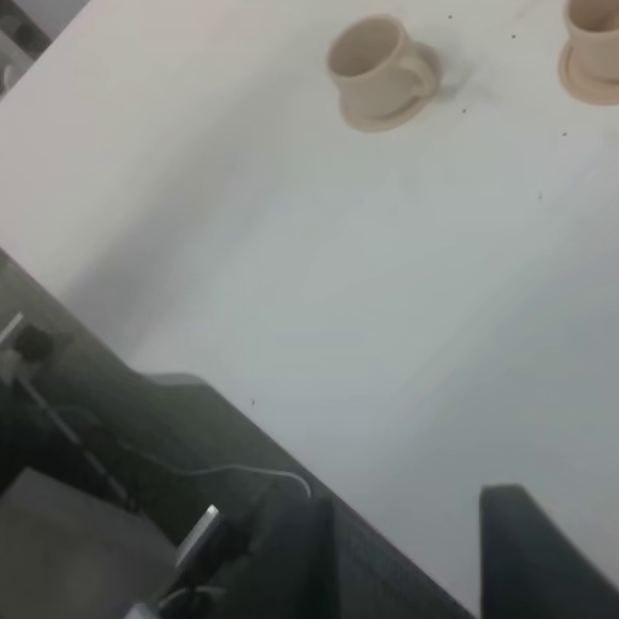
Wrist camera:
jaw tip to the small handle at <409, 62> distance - 44.7cm.
